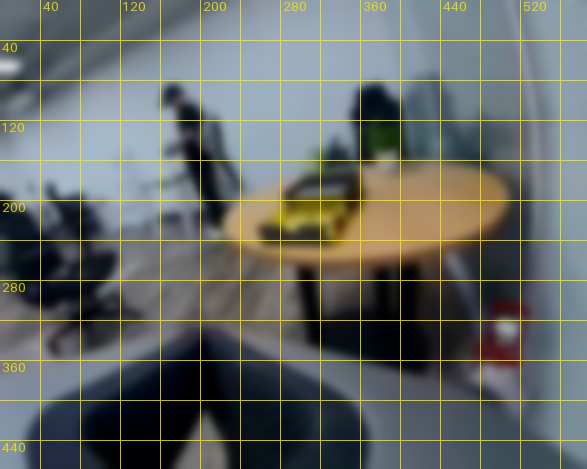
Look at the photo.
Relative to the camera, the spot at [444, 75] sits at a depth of 1.3 metres.
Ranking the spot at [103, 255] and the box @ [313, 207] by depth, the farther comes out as the spot at [103, 255].
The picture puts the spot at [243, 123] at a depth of 3.2 metres.
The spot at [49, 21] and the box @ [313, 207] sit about 4.6 metres from each other.
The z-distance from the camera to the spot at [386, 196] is 1.0 metres.
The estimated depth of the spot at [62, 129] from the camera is 3.8 metres.
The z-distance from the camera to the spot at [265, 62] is 2.8 metres.
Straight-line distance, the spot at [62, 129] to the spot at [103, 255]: 4.1 metres.
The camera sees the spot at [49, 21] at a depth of 2.2 metres.
